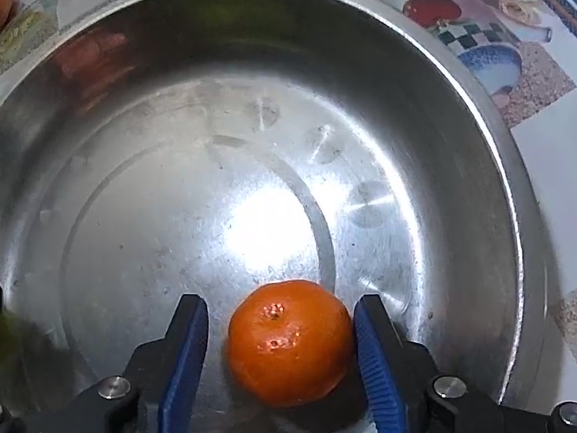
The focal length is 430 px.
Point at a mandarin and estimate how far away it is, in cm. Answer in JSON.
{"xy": [289, 341], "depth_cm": 10.6}
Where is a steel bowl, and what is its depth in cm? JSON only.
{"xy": [461, 104], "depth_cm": 11.9}
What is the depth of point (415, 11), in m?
0.17
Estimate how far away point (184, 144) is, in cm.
17.6
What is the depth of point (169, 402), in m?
0.07
